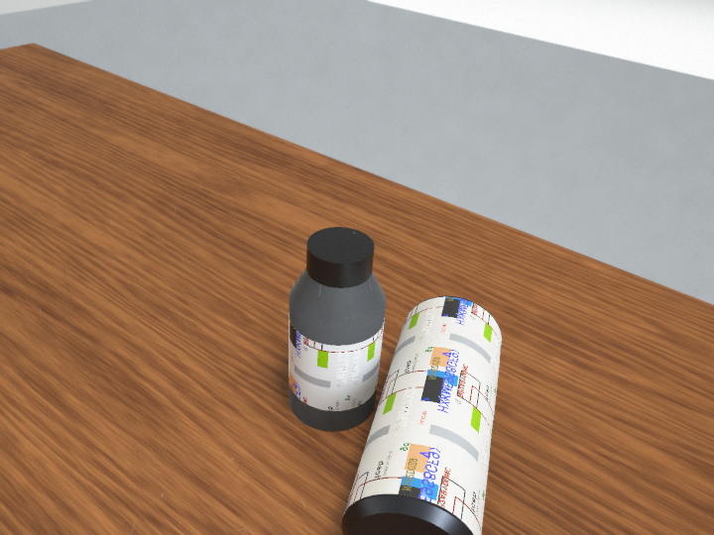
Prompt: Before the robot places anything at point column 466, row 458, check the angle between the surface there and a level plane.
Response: Approx. 37 deg.

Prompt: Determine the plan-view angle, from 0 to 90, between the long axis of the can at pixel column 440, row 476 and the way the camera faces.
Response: Approx. 12 deg.

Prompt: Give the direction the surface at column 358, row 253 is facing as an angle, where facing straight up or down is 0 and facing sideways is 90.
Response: Approx. 0 deg.

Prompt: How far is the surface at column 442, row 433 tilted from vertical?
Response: Approx. 80 deg.

